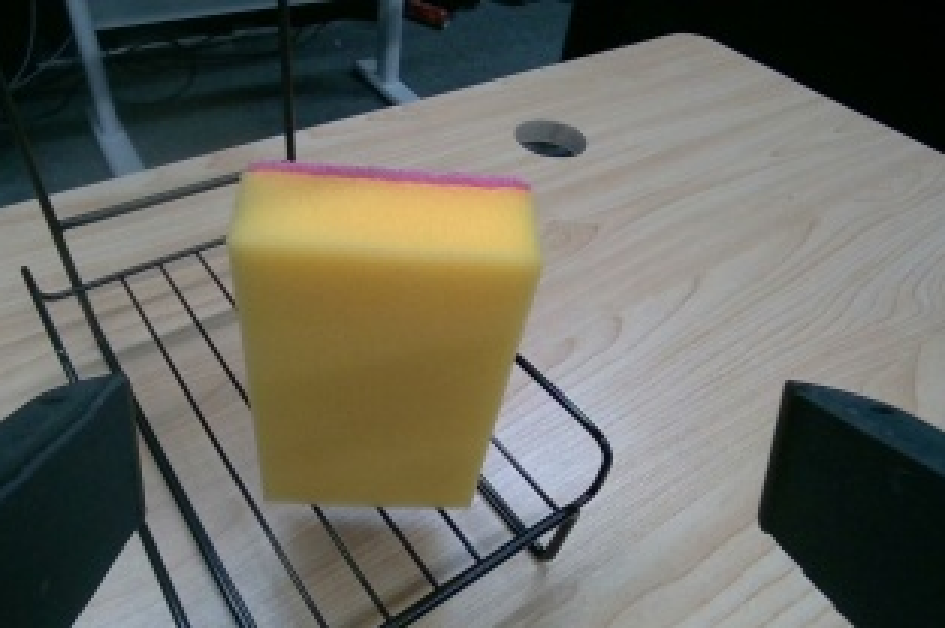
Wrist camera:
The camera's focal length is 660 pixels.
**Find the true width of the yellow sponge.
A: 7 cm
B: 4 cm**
A

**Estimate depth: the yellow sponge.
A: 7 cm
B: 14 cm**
B

